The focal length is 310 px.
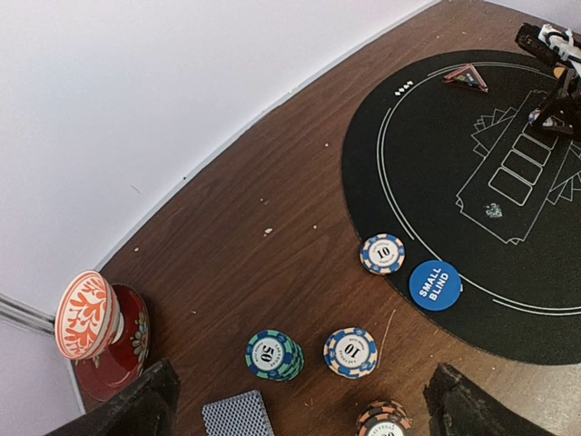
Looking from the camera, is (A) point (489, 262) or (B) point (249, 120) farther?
(B) point (249, 120)

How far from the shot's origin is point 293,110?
17.76 inches

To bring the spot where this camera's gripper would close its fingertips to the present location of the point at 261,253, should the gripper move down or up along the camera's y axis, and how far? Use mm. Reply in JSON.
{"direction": "up", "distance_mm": 24}

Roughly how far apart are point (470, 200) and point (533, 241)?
0.080 m

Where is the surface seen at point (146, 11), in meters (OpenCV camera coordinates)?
(-0.191, -0.270, 0.285)

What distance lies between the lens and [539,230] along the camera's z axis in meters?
0.245

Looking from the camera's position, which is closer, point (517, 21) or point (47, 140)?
point (47, 140)

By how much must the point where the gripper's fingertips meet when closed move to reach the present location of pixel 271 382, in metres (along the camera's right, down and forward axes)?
(-0.027, 0.093, 0.169)

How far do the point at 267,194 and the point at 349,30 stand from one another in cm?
36.9

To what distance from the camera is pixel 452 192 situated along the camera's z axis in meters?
0.299

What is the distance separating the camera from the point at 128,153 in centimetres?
38.5

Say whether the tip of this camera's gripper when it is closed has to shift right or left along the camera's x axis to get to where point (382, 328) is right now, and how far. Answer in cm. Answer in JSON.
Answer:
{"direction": "right", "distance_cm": 7.4}

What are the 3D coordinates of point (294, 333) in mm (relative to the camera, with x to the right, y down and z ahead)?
(-4, 101, 280)

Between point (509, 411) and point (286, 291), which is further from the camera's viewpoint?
point (286, 291)

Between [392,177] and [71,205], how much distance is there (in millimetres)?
442

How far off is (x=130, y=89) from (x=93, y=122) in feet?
0.217

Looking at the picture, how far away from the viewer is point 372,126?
14.96 inches

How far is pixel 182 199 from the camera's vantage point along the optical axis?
0.427 metres

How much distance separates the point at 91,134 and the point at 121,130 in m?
0.044

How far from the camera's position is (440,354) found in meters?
0.229

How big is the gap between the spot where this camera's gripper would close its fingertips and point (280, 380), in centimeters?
16.9

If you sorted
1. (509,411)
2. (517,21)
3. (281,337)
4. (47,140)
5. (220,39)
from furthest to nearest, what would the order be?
1. (517,21)
2. (220,39)
3. (47,140)
4. (281,337)
5. (509,411)

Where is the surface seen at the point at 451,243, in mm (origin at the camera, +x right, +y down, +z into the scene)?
(149, 16, 272)

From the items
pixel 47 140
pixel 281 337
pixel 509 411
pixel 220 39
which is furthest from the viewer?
pixel 220 39

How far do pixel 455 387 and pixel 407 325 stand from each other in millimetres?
190

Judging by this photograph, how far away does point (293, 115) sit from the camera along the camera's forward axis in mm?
443

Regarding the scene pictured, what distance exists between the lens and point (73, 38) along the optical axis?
0.814 ft
